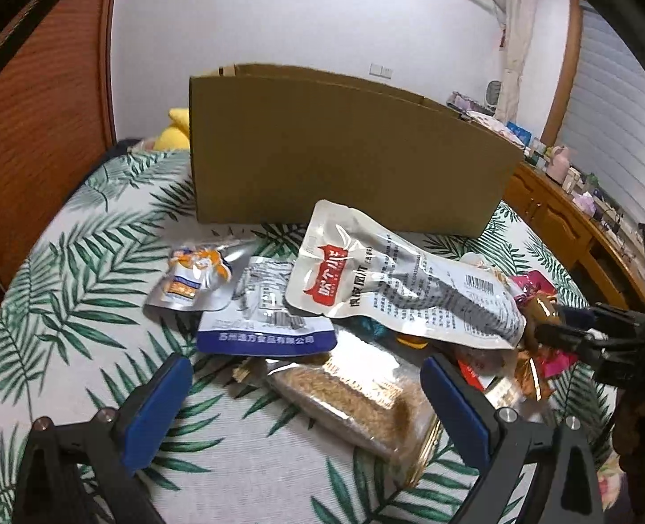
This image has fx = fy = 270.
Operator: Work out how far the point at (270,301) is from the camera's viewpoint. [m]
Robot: 0.140
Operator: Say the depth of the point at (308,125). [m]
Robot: 0.176
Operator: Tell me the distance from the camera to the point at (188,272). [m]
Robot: 0.153
